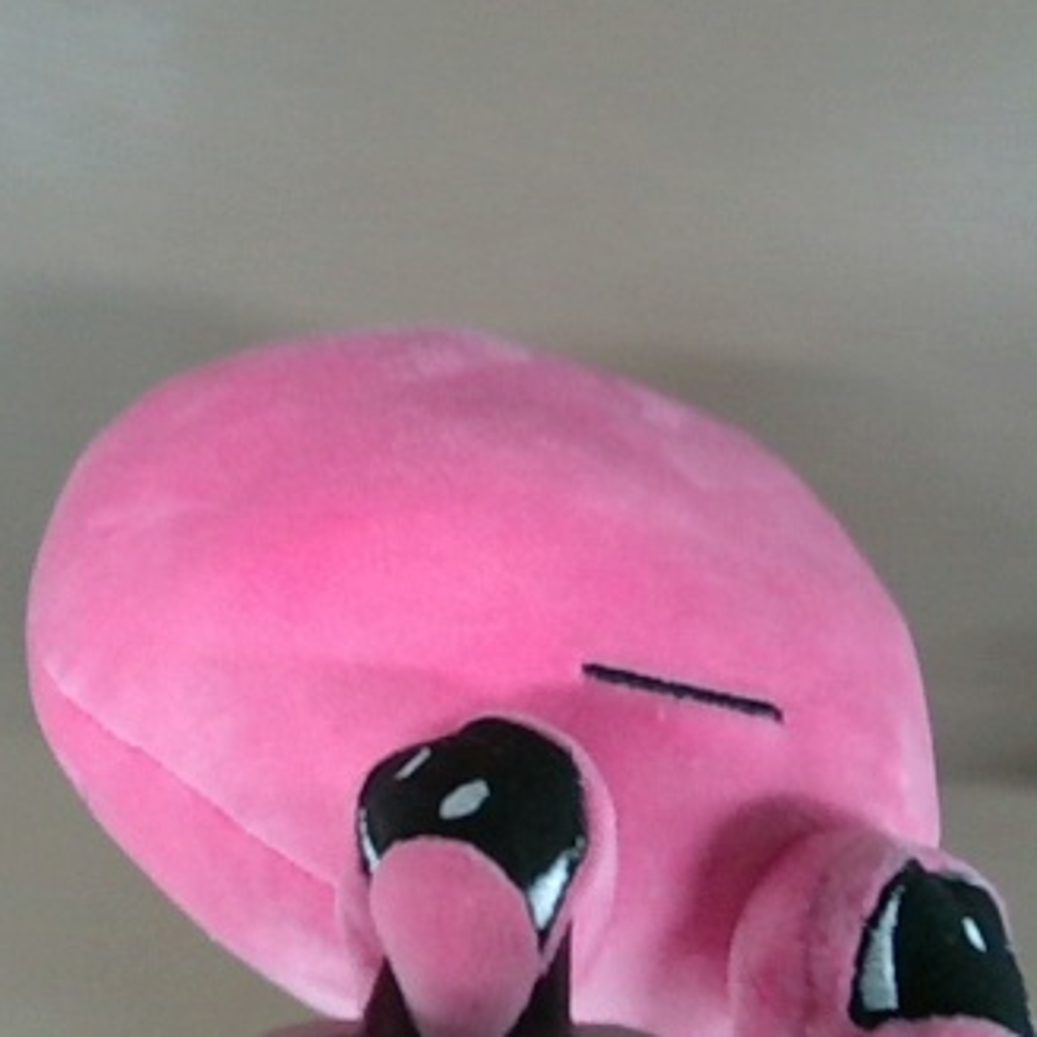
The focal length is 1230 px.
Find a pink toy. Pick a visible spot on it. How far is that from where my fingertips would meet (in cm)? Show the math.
Where the fingertips would meet: at (479, 1020), depth ~ 16.4 cm
Pink toy: at (453, 656), depth ~ 18.4 cm
Ahead = object depth - fingertip depth = 18.4 - 16.4 = 2.0 cm
Right of the fingertips ~ -0.5 cm
Down from the fingertips ~ -4.7 cm
Distance = sqrt(ahead**2 + right**2 + down**2) = sqrt(2.0**2 + (-0.5)**2 + (-4.7)**2) = 5.1 cm
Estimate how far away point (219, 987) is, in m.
0.506
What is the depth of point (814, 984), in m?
0.156
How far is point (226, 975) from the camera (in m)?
0.504
